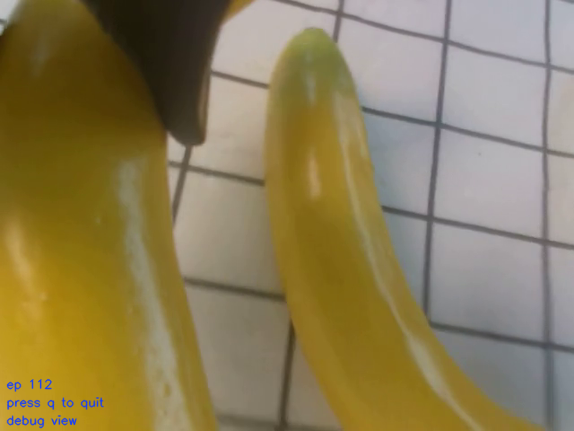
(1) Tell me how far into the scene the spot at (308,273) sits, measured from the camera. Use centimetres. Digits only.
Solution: 16.7
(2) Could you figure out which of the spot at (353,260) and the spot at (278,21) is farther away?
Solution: spot at (278,21)
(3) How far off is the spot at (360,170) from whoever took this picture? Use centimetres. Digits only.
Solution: 18.0
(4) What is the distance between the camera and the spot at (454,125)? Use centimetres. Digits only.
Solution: 23.3
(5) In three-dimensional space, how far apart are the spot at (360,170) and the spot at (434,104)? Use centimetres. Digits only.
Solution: 7.4
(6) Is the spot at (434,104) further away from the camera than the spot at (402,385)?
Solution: yes
